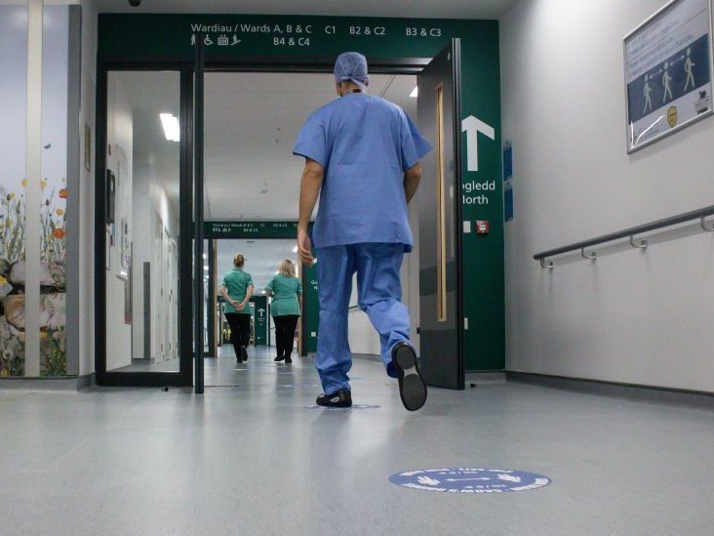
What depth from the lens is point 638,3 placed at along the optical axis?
3.91 m

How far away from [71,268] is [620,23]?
3373 millimetres

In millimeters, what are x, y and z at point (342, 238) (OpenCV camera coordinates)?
(-58, -120, 3354)

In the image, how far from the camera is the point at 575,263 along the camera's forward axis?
182 inches

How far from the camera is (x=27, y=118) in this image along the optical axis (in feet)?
16.0

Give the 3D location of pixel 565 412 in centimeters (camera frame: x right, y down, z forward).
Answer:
(83, 57, 320)

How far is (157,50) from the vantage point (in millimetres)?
5720

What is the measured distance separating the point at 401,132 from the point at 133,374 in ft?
8.47

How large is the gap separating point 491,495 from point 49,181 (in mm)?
4049

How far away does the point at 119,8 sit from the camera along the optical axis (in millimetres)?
5642

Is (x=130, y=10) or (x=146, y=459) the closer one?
(x=146, y=459)

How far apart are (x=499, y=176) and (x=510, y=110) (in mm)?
473

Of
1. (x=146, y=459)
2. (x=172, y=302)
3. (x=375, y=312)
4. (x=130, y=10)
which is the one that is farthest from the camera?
(x=172, y=302)

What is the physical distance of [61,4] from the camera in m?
4.98

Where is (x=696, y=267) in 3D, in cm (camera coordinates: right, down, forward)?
(140, 0, 331)

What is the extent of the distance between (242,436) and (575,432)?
1011 mm

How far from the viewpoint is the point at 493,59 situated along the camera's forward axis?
6.01 meters

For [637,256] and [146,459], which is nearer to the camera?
[146,459]

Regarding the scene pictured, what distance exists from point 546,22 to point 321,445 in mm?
3804

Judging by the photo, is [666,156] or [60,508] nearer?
[60,508]

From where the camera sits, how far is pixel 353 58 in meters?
3.61

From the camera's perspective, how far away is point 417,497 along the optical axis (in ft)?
4.90

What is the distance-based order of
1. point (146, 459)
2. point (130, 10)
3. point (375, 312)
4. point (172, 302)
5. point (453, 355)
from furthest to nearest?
point (172, 302), point (130, 10), point (453, 355), point (375, 312), point (146, 459)
